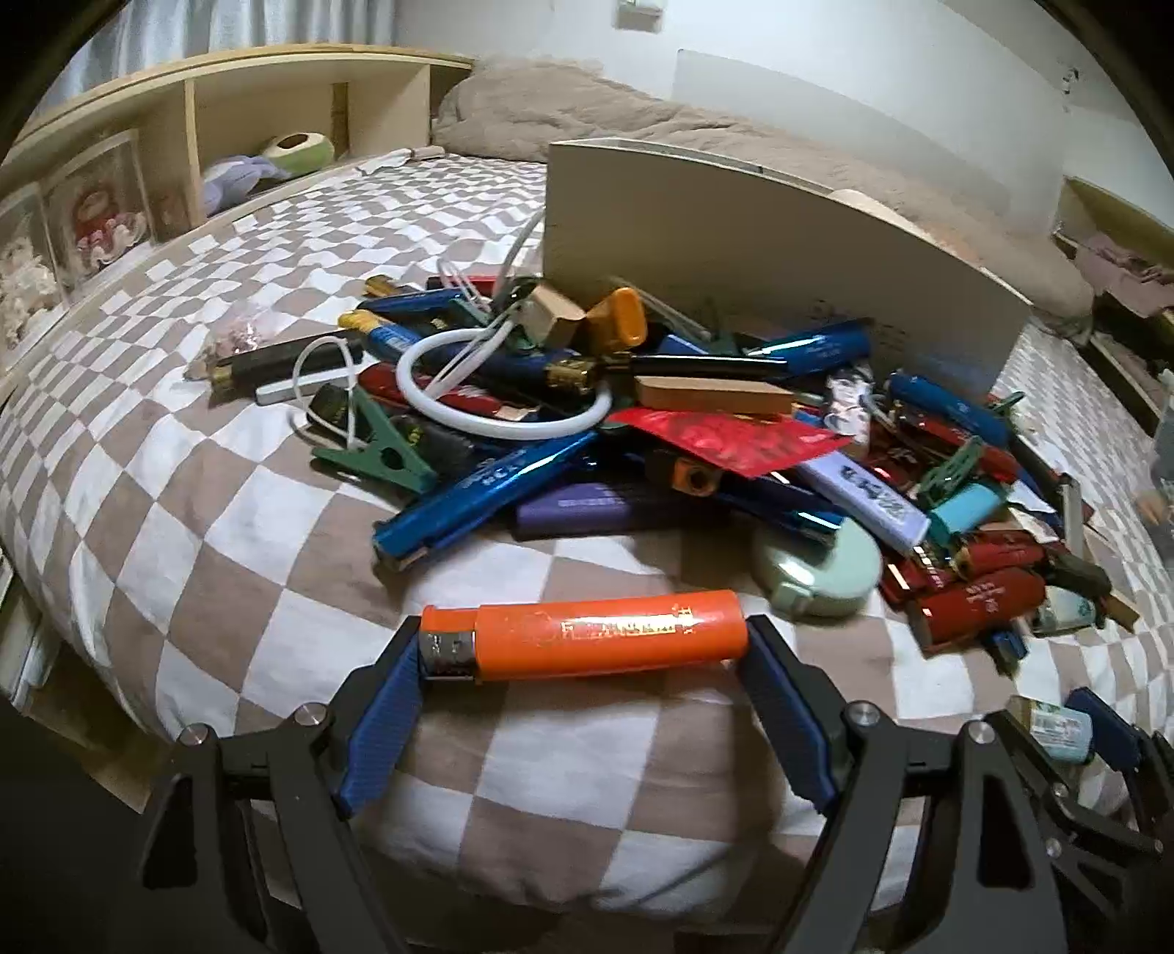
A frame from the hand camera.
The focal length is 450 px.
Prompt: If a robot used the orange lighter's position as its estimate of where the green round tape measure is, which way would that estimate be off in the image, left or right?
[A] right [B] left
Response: B

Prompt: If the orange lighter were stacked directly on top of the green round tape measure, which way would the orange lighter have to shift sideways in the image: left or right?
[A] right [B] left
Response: A

